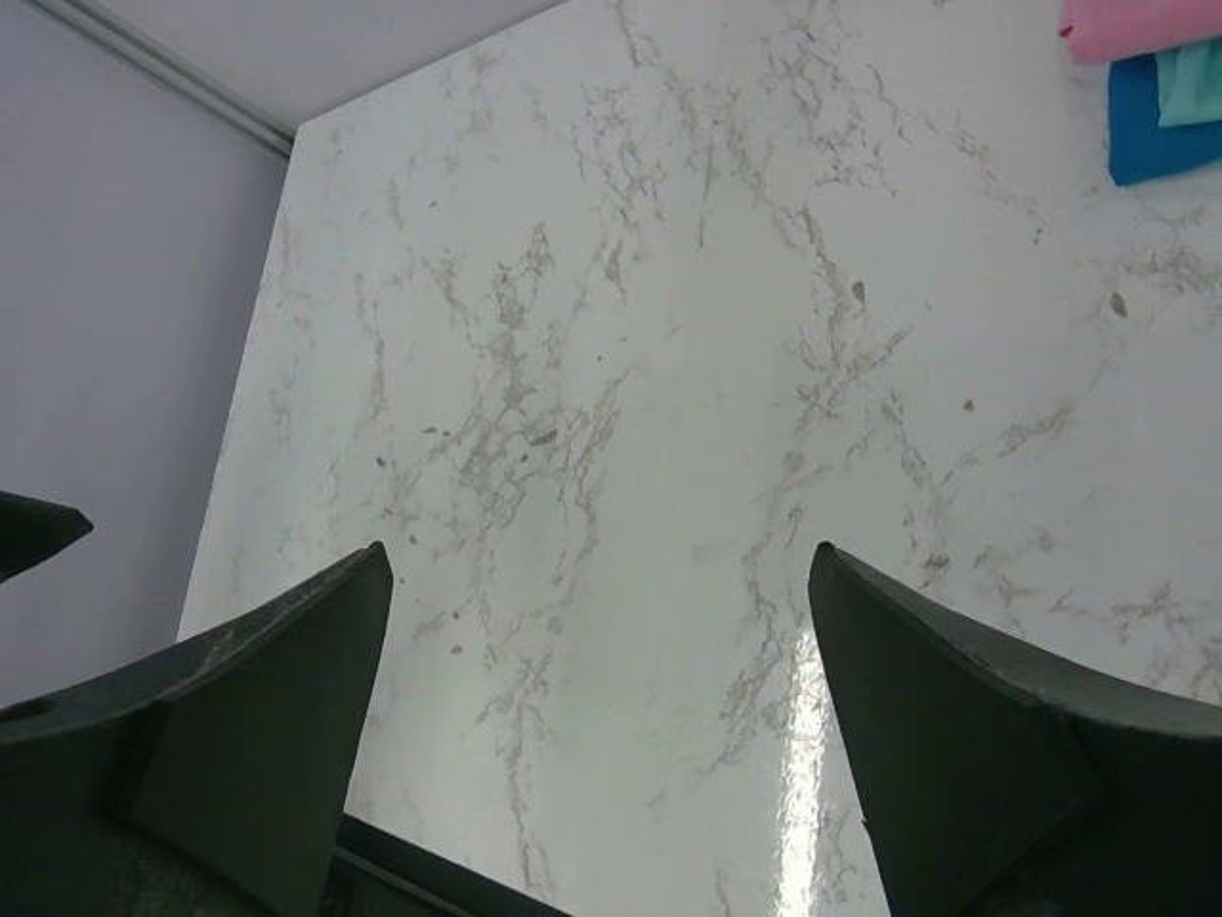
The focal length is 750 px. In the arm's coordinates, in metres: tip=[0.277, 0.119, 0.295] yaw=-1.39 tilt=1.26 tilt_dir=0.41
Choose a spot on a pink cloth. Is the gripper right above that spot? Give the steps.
Pink cloth: pixel (1104, 29)
Spot straight below the gripper: (931, 650)
Gap right in the image ~ 0.123 m
Gap up in the image ~ 0.253 m
Image right, in the arm's axes = (cos(yaw), sin(yaw)) = (cos(-1.39), sin(-1.39)) = (0.180, -0.984)
Image up, in the arm's axes = (-sin(yaw), cos(yaw)) = (0.984, 0.180)
Move = gap right * image right + gap up * image up = 0.123 * (0.180, -0.984) + 0.253 * (0.984, 0.180) = (0.271, -0.075) m
Goal = tip + move = (0.277, 0.119) + (0.271, -0.075) = (0.548, 0.044) m
Distance to move = sqrt(0.271**2 + (-0.075)**2) = 0.281 m
Lined up (within 0.02 m)? 0.281 >= 0.02, so no
